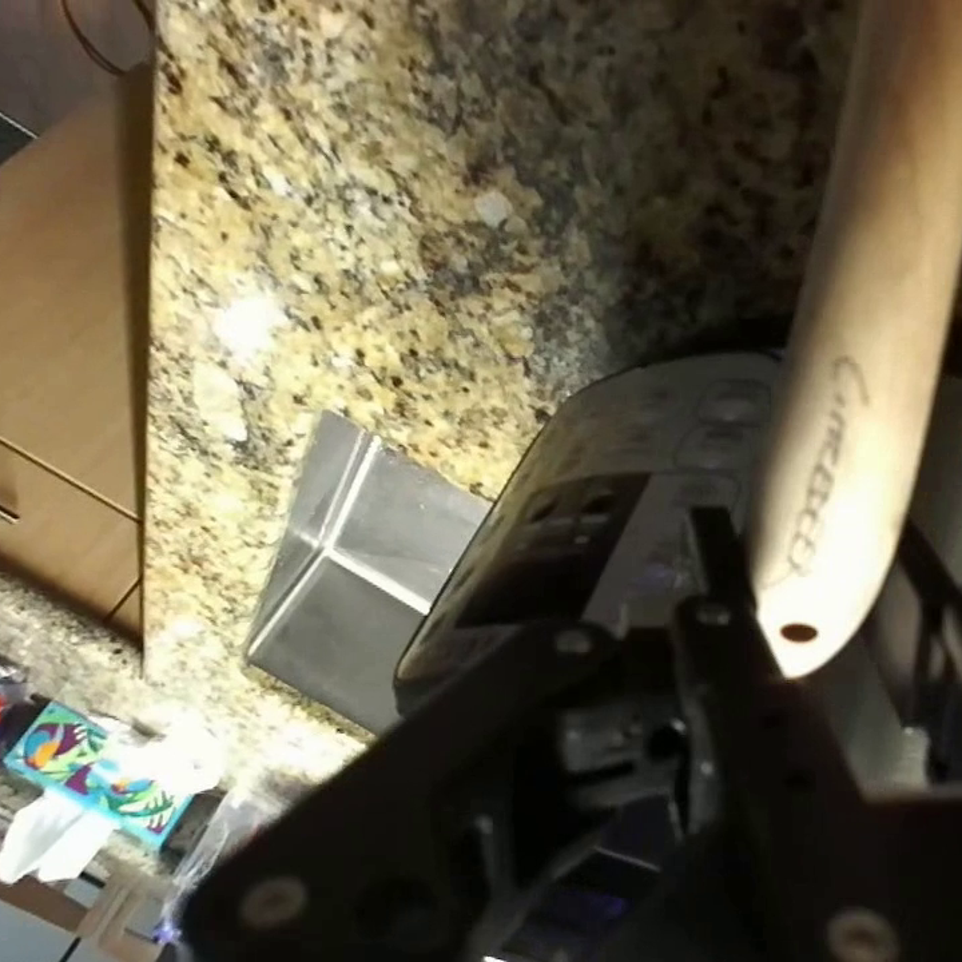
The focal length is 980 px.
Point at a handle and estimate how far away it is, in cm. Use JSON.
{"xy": [862, 365], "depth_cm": 14.5}
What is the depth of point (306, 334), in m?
0.444
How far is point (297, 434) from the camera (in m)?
0.518
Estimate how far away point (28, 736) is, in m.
1.289
